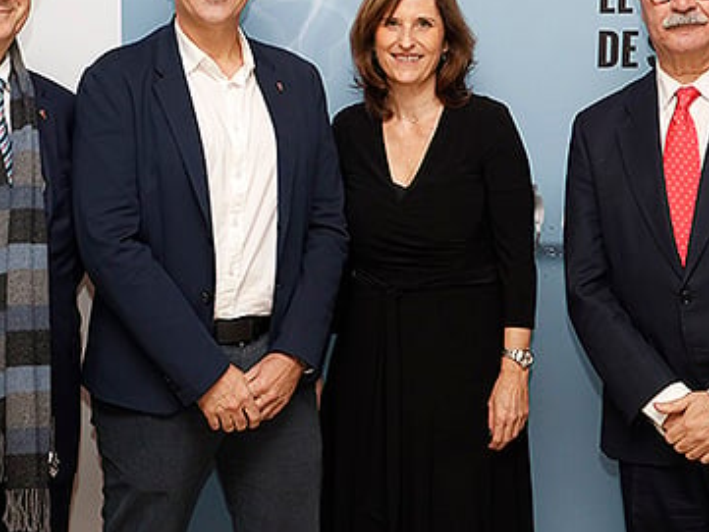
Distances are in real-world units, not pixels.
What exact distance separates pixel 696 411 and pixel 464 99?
2.87 feet

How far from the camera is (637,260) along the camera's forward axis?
225cm

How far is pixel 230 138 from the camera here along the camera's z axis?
2282 millimetres

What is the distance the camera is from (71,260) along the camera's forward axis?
230cm

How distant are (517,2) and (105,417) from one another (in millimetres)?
1522

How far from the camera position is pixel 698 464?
229 centimetres

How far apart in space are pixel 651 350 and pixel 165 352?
1028 millimetres

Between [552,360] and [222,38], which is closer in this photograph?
[222,38]

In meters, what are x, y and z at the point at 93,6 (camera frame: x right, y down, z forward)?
(-0.72, -0.71, 2.85)

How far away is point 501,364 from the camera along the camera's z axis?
2.42m

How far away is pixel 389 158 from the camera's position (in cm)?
244

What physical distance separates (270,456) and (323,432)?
21 centimetres

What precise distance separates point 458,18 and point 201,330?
955mm

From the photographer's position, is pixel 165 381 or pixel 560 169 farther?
pixel 560 169

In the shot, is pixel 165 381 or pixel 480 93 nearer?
pixel 165 381

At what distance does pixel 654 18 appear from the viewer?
2243 mm

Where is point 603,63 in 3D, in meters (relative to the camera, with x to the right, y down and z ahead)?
(0.68, -0.55, 2.82)

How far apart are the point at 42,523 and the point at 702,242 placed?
1500mm

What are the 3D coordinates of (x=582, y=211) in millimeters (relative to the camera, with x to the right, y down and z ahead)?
(514, -124, 2340)

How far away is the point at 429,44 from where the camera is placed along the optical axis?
2.40m

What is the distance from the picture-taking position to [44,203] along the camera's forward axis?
218 cm
